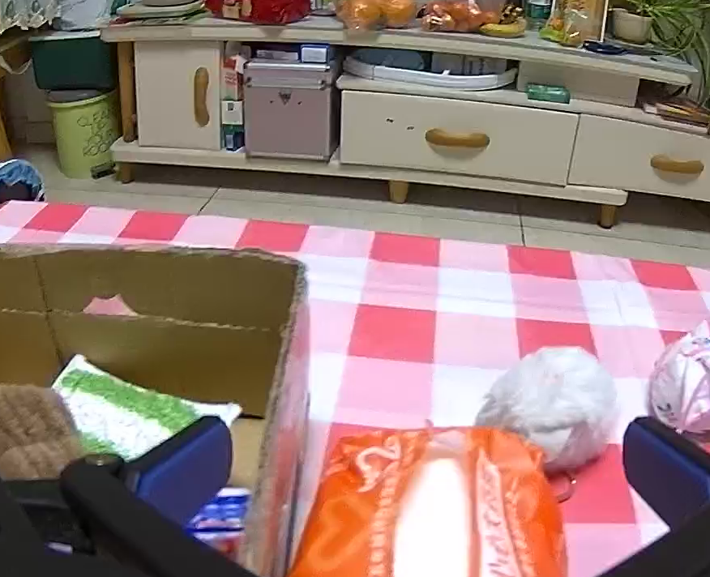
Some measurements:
> camera to the white fluffy ball distance pls
Report lengths in inches.
roughly 10 in
> Depth of the orange tissue pack at (426, 515) from the viewer in inches?
roughly 7 in
> I'd like to know the distance between the surface at (609, 68) and the surface at (239, 169). Report lengths in inches.
roughly 36 in
